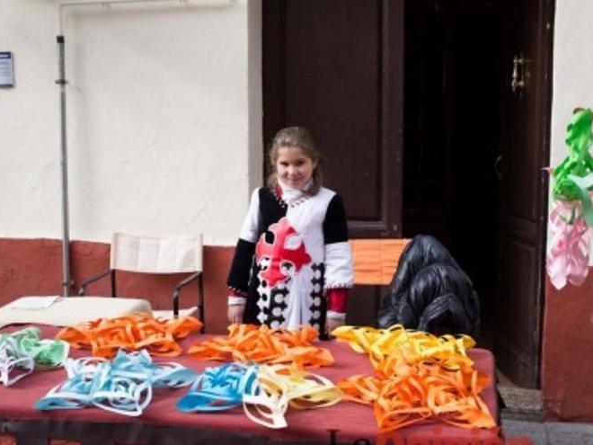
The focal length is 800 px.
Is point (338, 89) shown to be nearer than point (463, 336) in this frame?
No

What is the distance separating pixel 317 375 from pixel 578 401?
2.36 metres

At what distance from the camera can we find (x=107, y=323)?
2692mm

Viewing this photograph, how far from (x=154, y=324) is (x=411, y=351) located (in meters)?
0.90

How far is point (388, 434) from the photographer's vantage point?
1889mm

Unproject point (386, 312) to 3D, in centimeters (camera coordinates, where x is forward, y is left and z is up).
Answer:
(319, -36, -36)

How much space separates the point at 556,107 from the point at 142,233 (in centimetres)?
237

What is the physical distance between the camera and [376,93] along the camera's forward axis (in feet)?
15.2

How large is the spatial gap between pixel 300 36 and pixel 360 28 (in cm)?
35

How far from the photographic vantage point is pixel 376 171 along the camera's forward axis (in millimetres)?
4689

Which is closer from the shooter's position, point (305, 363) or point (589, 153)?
point (589, 153)

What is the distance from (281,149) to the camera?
10.5 ft

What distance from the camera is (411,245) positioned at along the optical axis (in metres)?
3.23

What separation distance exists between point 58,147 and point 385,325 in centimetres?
250

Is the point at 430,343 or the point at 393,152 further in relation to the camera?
the point at 393,152

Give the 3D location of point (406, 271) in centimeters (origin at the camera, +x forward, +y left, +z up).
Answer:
(316, -43, -19)

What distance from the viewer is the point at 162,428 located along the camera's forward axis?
6.62ft

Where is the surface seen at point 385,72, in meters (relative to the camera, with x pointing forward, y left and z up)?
(4.58, -0.50, 0.85)

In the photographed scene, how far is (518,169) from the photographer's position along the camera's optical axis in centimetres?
477

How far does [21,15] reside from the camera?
15.4ft

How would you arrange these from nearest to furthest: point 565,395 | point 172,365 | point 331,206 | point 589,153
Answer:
1. point 589,153
2. point 172,365
3. point 331,206
4. point 565,395

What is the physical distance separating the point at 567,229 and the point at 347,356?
0.84 meters

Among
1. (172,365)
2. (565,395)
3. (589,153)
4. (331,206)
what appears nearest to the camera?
(589,153)
